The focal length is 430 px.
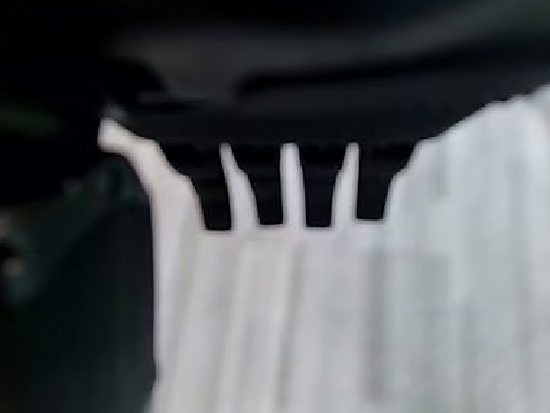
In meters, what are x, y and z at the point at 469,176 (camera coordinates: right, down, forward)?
(0.299, -0.046, 0.647)

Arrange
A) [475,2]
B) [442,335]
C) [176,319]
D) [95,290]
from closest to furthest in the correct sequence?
[475,2] < [95,290] < [442,335] < [176,319]

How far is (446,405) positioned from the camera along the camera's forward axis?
527 mm

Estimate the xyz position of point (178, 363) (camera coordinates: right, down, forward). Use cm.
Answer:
(-14.0, 22.9, 64.0)

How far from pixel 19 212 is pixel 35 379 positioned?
0.087 feet

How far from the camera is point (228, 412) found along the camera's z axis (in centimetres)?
59.1

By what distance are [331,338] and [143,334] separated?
21.30 inches

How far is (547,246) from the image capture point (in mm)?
574

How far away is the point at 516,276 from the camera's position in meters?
0.568

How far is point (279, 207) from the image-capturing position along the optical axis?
129mm

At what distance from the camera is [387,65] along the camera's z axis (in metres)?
0.061

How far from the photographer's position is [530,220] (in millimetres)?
596

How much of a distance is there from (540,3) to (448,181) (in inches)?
25.33

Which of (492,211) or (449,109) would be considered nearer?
(449,109)

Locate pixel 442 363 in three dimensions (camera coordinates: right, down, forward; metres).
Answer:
(0.222, 0.208, 0.548)

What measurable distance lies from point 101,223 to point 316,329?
1.849 feet

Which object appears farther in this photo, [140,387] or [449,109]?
[140,387]

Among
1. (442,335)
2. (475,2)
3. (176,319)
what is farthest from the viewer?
(176,319)

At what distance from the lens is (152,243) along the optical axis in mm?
93

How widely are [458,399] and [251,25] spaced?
59.2 cm

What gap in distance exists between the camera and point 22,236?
2.52 inches

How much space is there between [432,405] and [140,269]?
1.817 ft

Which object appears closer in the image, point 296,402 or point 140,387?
point 140,387
